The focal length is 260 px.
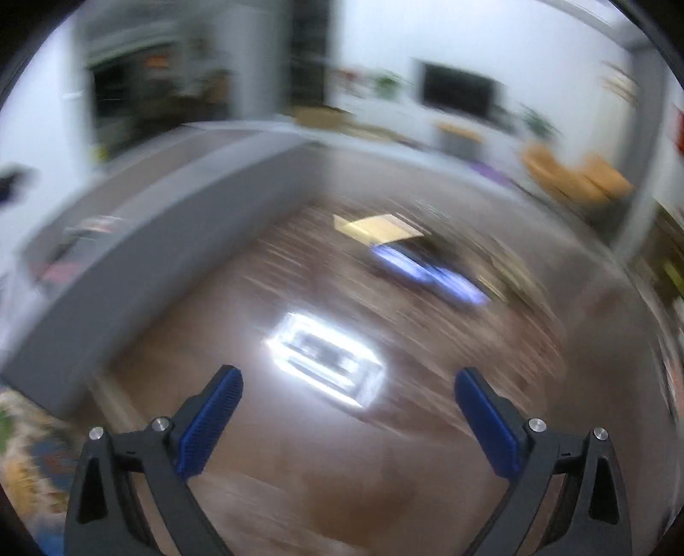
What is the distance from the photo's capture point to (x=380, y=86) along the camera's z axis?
2.394 metres

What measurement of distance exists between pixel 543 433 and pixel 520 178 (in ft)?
10.722

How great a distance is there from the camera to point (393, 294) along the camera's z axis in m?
0.270

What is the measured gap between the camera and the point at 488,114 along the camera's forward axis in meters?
2.075

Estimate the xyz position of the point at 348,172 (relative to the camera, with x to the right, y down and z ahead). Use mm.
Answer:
(5, -241, 478)

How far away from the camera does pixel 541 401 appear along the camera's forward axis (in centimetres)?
19.0

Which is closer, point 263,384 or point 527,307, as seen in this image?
point 263,384

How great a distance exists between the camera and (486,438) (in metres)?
0.080

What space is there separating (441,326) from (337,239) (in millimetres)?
167

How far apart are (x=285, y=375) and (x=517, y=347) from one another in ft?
0.761

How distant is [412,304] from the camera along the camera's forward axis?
0.263 metres

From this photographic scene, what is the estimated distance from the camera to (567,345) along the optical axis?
0.762ft

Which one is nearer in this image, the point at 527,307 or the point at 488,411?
the point at 488,411

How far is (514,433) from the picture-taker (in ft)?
0.213

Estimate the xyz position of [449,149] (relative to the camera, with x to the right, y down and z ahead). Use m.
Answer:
(1.191, -1.680, 2.532)

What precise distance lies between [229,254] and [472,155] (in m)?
3.072

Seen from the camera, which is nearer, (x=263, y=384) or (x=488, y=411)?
(x=488, y=411)

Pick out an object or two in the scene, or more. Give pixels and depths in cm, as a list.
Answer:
- glossy brown tabletop [299,471]: 15.6 cm
